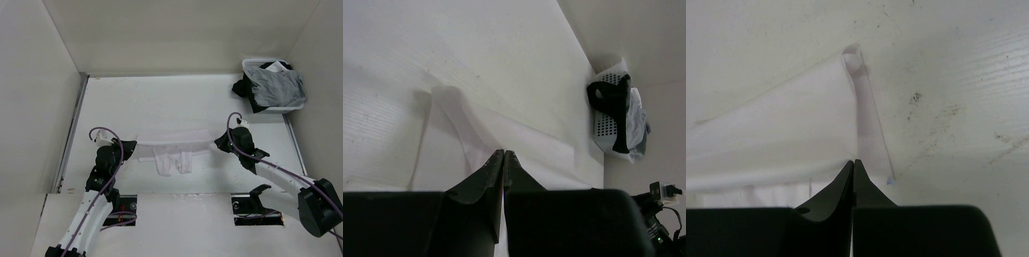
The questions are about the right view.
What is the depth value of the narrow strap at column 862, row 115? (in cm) Around 22.3 centimeters.
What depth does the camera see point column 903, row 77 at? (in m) Around 0.200 meters.
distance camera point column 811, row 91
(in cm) Around 25.7 centimeters.
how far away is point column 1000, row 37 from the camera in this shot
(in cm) Around 16.0 centimeters.
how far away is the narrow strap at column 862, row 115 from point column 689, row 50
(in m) Around 0.386 meters.
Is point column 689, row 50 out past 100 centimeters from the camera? No.
